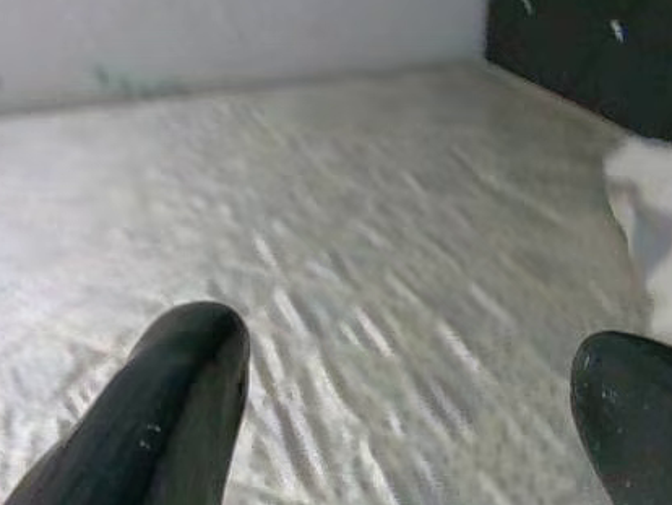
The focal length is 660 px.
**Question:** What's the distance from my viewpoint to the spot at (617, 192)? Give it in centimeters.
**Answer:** I'd estimate 86.6 centimeters.

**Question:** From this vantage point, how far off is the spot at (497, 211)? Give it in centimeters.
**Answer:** That's 92.8 centimeters.

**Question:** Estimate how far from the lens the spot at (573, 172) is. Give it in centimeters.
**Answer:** I'd estimate 103.4 centimeters.

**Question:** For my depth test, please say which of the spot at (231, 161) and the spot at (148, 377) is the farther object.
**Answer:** The spot at (231, 161) lies farther out.

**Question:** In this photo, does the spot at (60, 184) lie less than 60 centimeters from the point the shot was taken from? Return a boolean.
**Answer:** false

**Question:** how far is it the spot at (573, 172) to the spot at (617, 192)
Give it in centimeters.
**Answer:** Just about 17.4 centimeters.

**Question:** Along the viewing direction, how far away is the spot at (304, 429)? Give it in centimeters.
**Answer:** Roughly 58.4 centimeters.

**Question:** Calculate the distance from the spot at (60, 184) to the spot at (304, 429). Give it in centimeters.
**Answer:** Just about 63.8 centimeters.

